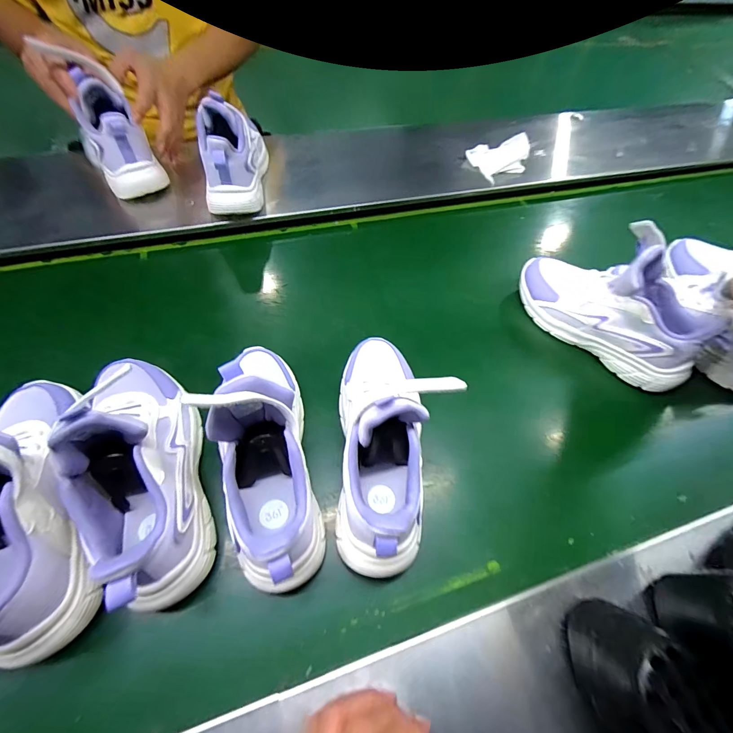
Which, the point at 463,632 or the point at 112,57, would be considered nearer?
the point at 463,632

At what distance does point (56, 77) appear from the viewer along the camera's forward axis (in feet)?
1.67

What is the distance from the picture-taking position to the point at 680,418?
475 mm

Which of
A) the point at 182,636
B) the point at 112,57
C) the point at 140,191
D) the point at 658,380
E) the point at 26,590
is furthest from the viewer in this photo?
the point at 112,57

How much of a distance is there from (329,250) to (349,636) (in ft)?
1.59

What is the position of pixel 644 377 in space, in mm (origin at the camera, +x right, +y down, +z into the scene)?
(361, 14, 461)

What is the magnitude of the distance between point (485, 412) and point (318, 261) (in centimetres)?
35.0

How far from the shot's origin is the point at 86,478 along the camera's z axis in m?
0.28

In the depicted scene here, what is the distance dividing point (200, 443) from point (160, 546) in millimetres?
129

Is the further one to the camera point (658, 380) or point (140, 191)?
point (140, 191)

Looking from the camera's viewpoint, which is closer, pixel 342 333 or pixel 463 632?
pixel 463 632

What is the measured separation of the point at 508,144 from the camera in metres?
0.70

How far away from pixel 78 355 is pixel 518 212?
738mm

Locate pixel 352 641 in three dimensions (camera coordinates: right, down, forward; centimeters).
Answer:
(-1.2, 23.9, 30.8)

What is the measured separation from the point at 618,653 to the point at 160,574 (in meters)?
0.34

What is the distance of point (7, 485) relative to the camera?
0.26m

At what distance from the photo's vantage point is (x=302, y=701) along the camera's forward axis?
0.891 ft

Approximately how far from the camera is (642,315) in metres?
0.42

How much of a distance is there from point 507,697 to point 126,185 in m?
0.74

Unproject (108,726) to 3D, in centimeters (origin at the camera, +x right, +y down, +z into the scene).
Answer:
(-20.7, 28.8, 28.4)

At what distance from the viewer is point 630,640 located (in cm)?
24.3

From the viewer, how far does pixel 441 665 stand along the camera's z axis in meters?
0.29

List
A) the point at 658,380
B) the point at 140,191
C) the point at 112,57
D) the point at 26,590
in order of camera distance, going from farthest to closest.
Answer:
the point at 112,57, the point at 140,191, the point at 658,380, the point at 26,590
